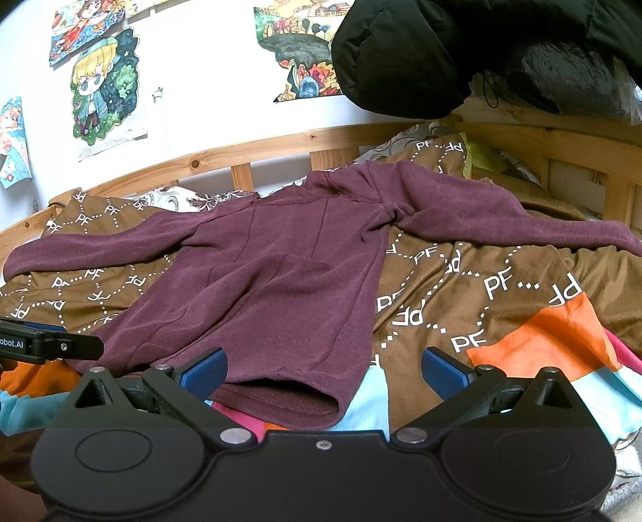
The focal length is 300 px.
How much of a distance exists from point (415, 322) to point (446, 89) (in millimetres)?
382

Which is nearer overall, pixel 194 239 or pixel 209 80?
pixel 194 239

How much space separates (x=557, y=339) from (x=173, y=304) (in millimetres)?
430

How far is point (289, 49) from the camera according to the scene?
601 mm

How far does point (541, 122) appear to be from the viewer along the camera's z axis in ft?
1.21

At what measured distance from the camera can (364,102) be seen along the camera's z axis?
0.46m

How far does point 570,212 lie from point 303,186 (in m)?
0.47

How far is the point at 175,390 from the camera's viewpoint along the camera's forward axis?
7.2 centimetres

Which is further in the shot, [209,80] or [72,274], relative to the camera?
[209,80]

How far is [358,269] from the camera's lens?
14.20 inches

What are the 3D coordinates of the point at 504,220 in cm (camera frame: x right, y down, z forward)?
(20.6, -6.3, 29.7)

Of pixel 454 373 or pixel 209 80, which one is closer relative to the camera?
pixel 454 373

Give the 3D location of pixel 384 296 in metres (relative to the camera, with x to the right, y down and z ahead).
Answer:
(0.063, 0.023, 0.318)

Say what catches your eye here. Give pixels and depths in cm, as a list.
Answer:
- black jacket (462, 52): 33.6 cm

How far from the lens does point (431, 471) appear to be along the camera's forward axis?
0.144ft

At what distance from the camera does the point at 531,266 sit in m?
0.24

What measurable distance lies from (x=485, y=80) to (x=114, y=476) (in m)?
0.63

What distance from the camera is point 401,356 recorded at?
9.98 inches
